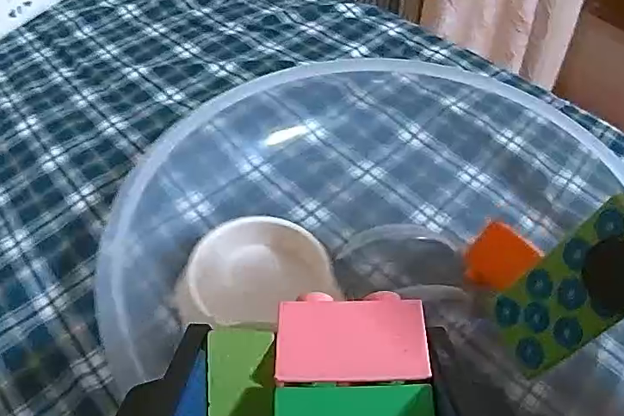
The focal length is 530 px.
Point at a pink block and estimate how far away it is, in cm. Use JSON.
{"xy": [342, 340], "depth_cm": 10.6}
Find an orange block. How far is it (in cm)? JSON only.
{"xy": [500, 255], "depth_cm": 19.2}
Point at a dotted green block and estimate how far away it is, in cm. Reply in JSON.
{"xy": [548, 313], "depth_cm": 14.9}
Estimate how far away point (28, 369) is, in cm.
17.5
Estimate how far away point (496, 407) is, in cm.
8.6
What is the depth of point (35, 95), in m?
0.295
